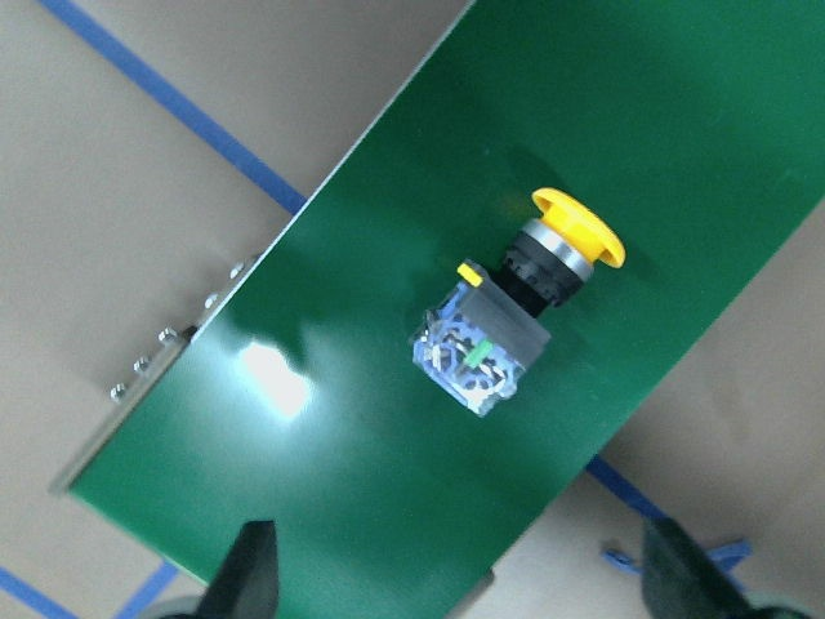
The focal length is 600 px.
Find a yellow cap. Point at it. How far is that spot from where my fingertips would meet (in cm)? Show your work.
Where the fingertips would meet: pixel (461, 526), depth ~ 16.0 cm
Yellow cap: pixel (565, 216), depth ~ 20.6 cm
Forward = object depth - fingertip depth = 20.6 - 16.0 = 4.6 cm
Right of the fingertips ~ 3.9 cm
Down from the fingertips ~ -9.1 cm
Distance = sqrt(forward**2 + right**2 + down**2) = sqrt(4.6**2 + 3.9**2 + (-9.1)**2) = 10.9 cm
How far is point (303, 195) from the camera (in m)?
0.283
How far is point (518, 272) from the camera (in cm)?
20.7
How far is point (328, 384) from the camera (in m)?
0.226
